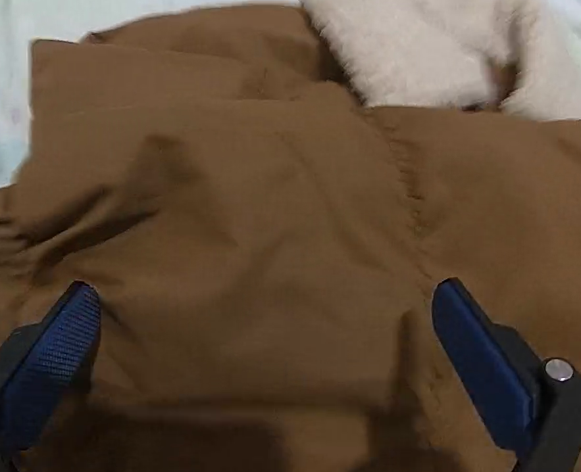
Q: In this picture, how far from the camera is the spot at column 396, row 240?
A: about 5.4 inches
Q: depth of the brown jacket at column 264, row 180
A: about 5.1 inches
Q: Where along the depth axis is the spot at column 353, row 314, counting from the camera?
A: about 5.0 inches
